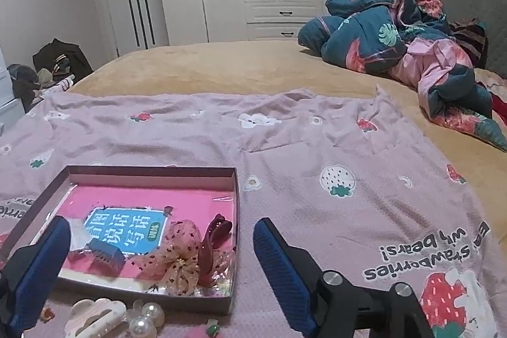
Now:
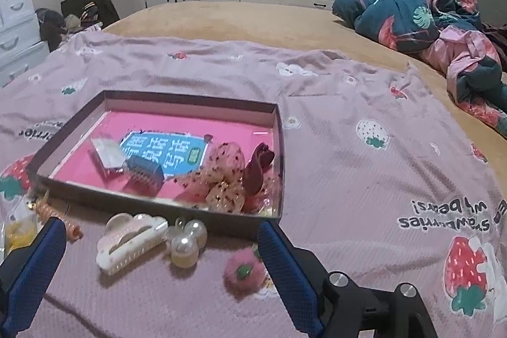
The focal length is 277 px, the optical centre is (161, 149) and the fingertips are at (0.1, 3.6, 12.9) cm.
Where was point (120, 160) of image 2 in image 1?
[82, 243]
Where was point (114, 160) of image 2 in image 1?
[77, 242]
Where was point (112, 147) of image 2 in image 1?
[76, 228]
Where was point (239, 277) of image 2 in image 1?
out of view
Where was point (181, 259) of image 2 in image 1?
out of view
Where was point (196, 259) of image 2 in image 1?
[156, 336]
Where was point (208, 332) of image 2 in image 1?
out of view
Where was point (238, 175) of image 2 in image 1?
[193, 252]
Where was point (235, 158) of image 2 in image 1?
[190, 235]
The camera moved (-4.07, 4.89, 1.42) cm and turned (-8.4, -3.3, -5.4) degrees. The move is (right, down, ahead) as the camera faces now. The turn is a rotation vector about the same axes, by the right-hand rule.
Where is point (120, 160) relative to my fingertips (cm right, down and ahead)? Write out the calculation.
In image 1: (82, 243)
Lens distortion: too large to triangulate
Depth ≈ 35.6 cm
Right of the camera ≈ -5.4 cm
Down from the camera ≈ 1.5 cm
From the fingertips = (right, down, depth) − fingertips = (-5.4, 1.5, 35.6) − (0.1, 3.6, 12.9) = (-5.5, -2.1, 22.7) cm
Between the fingers? no
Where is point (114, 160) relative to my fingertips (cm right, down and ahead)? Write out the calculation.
In image 1: (77, 242)
Lens distortion: too large to triangulate
Depth ≈ 35.5 cm
Right of the camera ≈ -6.2 cm
Down from the camera ≈ 1.3 cm
From the fingertips = (right, down, depth) − fingertips = (-6.2, 1.3, 35.5) − (0.1, 3.6, 12.9) = (-6.3, -2.3, 22.6) cm
Between the fingers? no
